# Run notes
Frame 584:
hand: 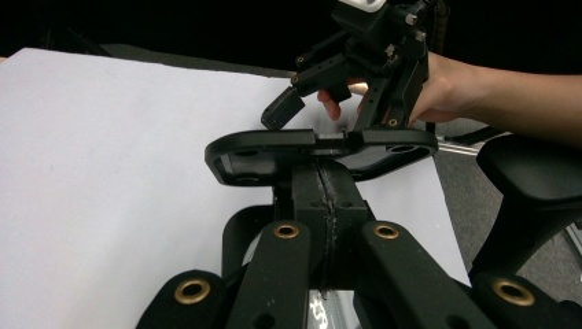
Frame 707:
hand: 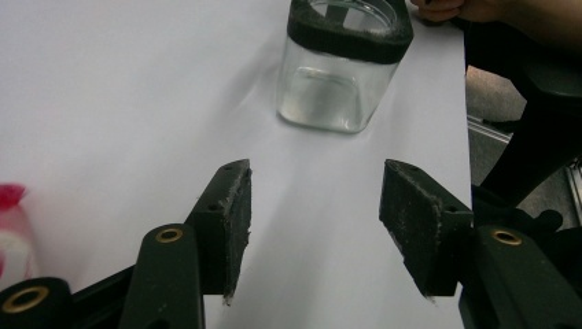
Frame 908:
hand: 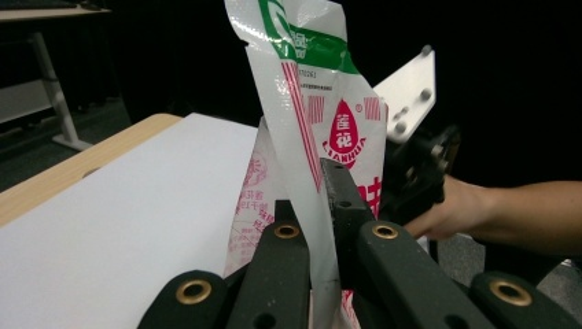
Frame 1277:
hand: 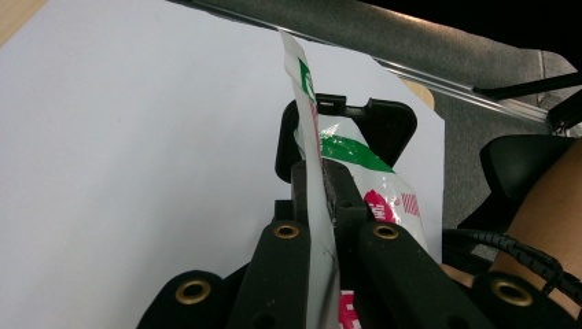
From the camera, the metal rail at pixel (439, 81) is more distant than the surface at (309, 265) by 129.8 centimeters.
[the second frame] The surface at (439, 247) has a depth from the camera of 7.3 centimeters.
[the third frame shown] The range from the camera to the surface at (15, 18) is 109.4 centimeters.
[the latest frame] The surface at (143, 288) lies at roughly 24.2 centimeters from the camera.
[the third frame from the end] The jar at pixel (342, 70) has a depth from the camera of 18.0 centimeters.
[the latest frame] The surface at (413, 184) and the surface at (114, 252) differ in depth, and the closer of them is the surface at (114, 252).
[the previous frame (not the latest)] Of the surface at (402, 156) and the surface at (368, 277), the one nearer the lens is the surface at (368, 277).
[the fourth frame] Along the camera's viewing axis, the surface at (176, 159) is 29.4 centimeters out.
